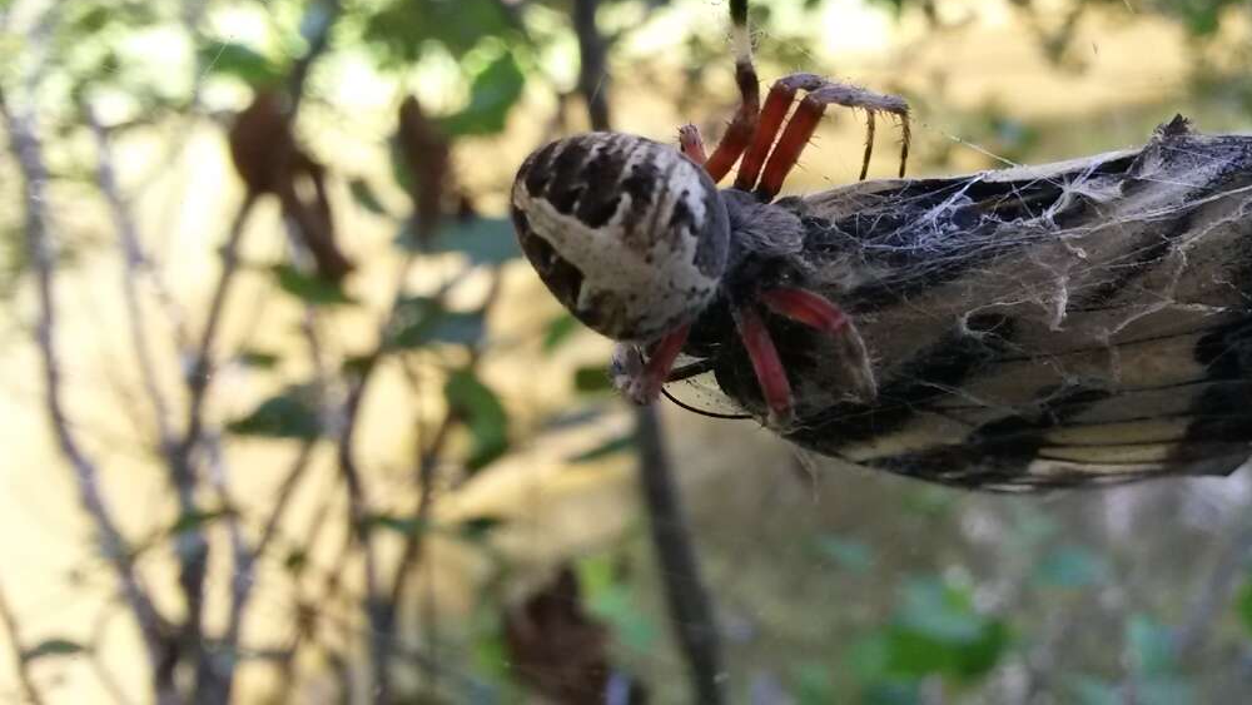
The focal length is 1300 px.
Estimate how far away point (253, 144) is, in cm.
33.0
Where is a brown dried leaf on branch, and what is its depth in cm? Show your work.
Pixel: (287, 179)
Opposite edges: (247, 107), (343, 277)
Apparent size = √((343 − 247)² + (277 − 107)²) = 195 px
Real size ≈ 5.0 cm
Depth = focal length × real size ÷ apparent size = 1300 × 5.0 ÷ 195 = 33.3 cm
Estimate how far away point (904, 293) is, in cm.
17.6
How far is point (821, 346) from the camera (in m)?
0.183
